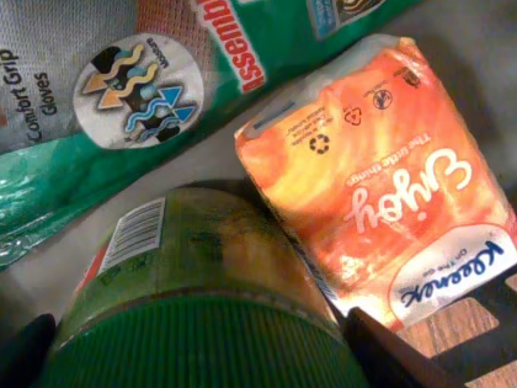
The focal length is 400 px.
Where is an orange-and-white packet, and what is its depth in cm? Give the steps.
Location: (358, 152)
Edges: (312, 74), (450, 301)
Span in pixels = sqrt((450 - 312)^2 + (301 - 74)^2) = 266 px
Physical span: about 7.2 cm
Depth = focal length * physical span / span in pixels = 400 * 7.2 / 266 = 10.8 cm
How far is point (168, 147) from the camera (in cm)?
11.5
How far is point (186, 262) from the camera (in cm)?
8.3
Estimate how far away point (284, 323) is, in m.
0.071
